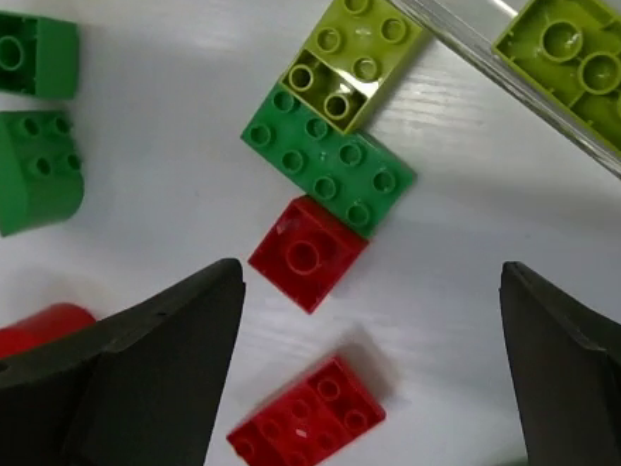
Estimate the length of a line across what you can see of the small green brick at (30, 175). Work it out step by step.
True span ≈ 4.6 cm
Edges: (14, 112), (44, 224)
Span in pixels = √((44 − 14)² + (224 − 112)²) = 116 px
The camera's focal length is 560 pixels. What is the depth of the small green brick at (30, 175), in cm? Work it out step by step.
Distance = focal length × true span ÷ span in pixels = 560 × 4.6 ÷ 116 = 22.2 cm
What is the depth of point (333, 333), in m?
0.231
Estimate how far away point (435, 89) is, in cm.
20.6
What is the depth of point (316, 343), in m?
0.233
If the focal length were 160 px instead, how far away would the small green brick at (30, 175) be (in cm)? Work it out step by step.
Distance = focal length × true span ÷ span in pixels = 160 × 4.6 ÷ 116 = 6.3 cm
